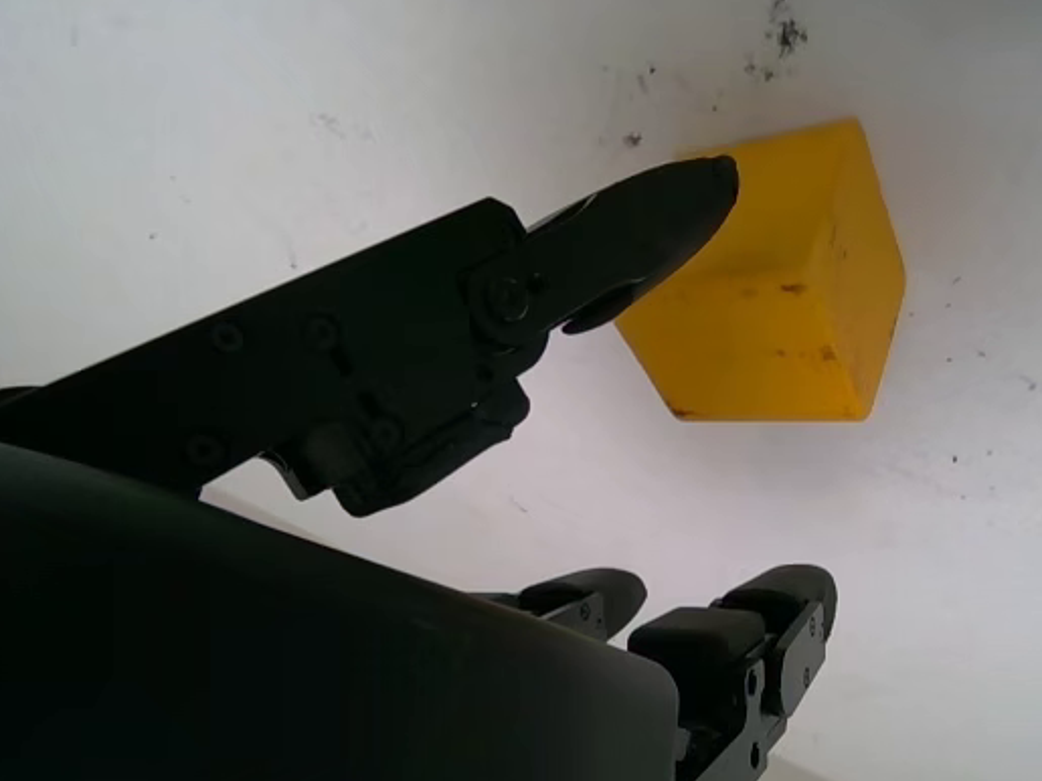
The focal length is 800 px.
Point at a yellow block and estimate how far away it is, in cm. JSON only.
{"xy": [771, 326], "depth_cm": 15.4}
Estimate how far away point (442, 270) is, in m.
0.088
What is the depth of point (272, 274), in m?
0.317
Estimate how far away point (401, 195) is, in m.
0.242
